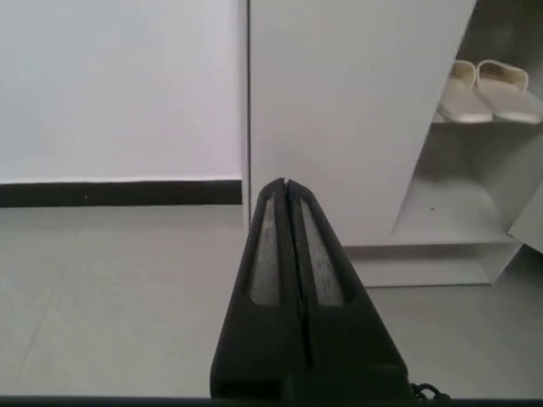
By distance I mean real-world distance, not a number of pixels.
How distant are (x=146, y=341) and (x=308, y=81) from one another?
552mm

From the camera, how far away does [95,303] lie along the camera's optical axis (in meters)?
0.736

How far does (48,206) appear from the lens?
91.4 centimetres

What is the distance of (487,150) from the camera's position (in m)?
0.801

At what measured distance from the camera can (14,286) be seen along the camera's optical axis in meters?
0.752

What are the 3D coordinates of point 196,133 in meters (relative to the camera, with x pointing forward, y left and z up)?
(0.842, 0.177, 0.161)

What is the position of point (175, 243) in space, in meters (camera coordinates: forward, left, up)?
(0.859, 0.230, -0.096)

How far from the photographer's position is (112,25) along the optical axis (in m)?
0.683

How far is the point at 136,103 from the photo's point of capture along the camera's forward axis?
2.565 ft

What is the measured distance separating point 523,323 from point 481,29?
59.8 cm

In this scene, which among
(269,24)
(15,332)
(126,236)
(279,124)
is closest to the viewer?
(269,24)

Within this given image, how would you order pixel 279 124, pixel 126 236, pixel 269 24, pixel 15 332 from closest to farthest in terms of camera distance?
pixel 269 24 < pixel 279 124 < pixel 15 332 < pixel 126 236

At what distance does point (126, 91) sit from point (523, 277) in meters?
0.977

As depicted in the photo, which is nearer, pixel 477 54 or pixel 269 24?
pixel 269 24

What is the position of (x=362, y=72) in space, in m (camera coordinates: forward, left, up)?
(0.483, -0.117, 0.170)

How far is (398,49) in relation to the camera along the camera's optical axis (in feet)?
1.535

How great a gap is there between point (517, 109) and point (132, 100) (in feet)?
2.367

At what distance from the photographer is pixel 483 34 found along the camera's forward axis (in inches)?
28.70

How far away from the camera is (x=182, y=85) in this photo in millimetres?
766

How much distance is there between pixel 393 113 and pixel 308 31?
172 millimetres

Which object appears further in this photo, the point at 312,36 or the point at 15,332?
the point at 15,332

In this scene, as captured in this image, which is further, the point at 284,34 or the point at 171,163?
the point at 171,163
